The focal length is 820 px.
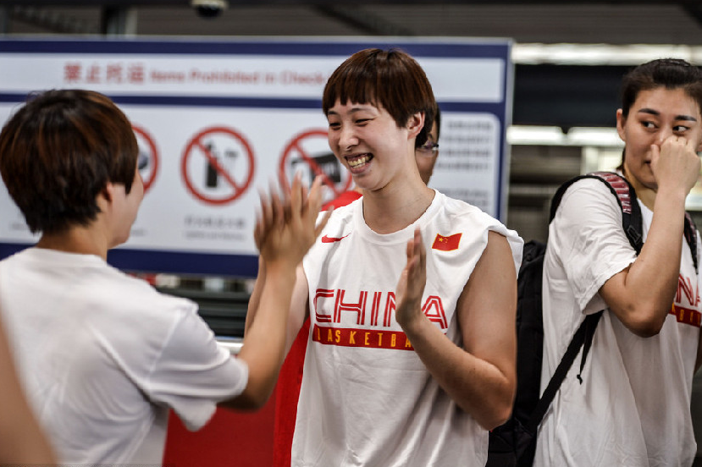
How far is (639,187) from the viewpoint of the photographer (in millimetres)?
2173

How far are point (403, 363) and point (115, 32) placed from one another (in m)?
4.24

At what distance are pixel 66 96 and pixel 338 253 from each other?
2.30 feet

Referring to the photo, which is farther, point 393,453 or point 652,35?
point 652,35

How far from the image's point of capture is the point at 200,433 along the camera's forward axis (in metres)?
2.85

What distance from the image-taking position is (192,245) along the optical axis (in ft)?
16.0

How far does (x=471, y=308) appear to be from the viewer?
1673 millimetres

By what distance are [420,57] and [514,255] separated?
2971mm

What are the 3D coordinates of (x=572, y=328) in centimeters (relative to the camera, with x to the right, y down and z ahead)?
(56, 24, 204)

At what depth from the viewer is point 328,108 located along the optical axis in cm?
182

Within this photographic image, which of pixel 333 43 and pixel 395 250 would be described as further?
pixel 333 43

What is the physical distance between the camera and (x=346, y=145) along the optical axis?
177 centimetres

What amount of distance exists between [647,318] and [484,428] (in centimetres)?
47

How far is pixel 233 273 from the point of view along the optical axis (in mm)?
4827

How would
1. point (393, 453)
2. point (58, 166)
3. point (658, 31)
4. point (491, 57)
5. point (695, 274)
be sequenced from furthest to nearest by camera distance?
1. point (658, 31)
2. point (491, 57)
3. point (695, 274)
4. point (393, 453)
5. point (58, 166)

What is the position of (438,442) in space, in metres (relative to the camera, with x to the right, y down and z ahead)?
(0.18, 0.43, 1.66)

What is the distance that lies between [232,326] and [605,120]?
3.10 meters

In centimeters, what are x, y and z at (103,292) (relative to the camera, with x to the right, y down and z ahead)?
(-41, 10, 134)

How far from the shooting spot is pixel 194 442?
2.84 meters

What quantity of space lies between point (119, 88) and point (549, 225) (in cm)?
349

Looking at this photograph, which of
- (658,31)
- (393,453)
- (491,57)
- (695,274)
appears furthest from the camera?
(658,31)

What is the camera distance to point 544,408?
205cm

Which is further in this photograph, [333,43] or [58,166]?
[333,43]
